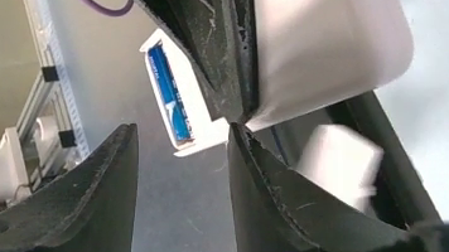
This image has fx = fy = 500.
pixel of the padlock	Not found
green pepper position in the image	Not visible
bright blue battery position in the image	(170, 97)
